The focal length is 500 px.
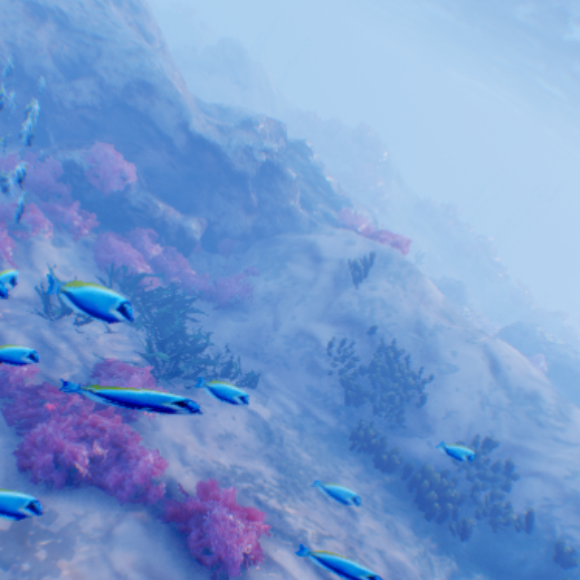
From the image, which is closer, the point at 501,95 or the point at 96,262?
the point at 96,262

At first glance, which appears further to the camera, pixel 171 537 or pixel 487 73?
pixel 487 73

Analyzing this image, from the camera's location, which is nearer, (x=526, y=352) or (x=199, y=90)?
(x=526, y=352)

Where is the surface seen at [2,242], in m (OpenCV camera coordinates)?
(-5.94, -0.95, 9.99)

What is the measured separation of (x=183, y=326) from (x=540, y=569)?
30.2 feet

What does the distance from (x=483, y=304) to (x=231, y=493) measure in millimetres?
29693

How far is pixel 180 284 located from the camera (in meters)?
13.7

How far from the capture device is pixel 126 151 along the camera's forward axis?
48.1 feet

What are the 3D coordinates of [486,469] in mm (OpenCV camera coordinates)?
(4170, 3869, 10563)

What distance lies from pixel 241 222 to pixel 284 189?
1817 millimetres

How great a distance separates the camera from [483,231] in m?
68.0

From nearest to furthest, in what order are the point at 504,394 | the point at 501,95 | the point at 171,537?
the point at 171,537, the point at 504,394, the point at 501,95

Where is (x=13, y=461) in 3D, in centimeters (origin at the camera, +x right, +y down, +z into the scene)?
(-400, 247, 662)

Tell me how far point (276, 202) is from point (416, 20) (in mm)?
37697

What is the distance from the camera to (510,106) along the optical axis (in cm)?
6121

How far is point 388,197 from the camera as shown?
35.2 metres

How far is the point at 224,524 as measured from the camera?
20.6ft

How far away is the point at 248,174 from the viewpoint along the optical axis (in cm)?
1509

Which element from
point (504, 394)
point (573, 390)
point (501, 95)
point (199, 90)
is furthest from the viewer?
point (501, 95)

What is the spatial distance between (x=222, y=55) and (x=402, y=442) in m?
30.0

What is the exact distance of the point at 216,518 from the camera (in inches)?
253

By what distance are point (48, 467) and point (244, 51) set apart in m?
32.8

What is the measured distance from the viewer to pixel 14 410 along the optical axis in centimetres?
736
